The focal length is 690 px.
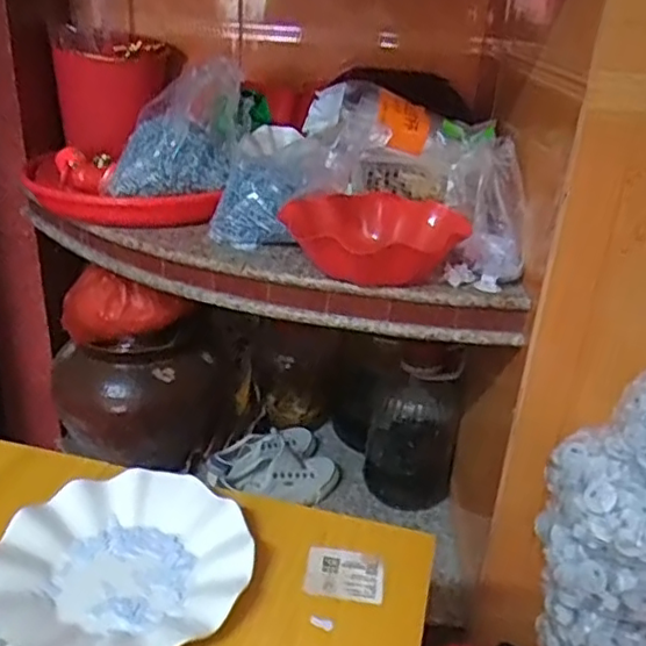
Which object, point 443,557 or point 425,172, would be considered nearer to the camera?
point 425,172

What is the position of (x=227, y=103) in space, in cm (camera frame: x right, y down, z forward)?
(-14.2, -32.5, 101.6)

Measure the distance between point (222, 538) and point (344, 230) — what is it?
48.6cm

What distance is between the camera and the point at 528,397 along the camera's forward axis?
913 mm

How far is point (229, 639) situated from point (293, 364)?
970mm

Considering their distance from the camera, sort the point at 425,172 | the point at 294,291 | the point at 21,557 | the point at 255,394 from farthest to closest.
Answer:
the point at 255,394
the point at 425,172
the point at 294,291
the point at 21,557

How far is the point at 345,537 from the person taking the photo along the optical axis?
562 mm

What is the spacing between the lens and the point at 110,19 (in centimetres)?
125.9

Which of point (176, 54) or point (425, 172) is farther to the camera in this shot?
point (176, 54)

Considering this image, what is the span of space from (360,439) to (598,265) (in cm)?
73.1

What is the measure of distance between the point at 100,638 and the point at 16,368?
3.211 feet

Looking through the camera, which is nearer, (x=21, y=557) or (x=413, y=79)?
(x=21, y=557)

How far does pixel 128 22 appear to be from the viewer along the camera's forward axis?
1298 mm

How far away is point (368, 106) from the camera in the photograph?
96.6 cm

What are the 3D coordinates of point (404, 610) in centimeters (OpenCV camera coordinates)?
(6.0, 20.9, 49.8)

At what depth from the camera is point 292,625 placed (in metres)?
0.481

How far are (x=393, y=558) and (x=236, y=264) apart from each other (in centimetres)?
44.5

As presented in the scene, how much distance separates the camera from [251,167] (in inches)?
37.00

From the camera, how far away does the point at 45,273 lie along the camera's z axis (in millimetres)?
1225

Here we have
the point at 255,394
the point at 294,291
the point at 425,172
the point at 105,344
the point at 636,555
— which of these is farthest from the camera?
the point at 255,394

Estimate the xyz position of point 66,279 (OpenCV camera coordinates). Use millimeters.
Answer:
(-460, -78, 1231)

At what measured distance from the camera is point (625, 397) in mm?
705

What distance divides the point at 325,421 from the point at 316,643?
3.441 ft
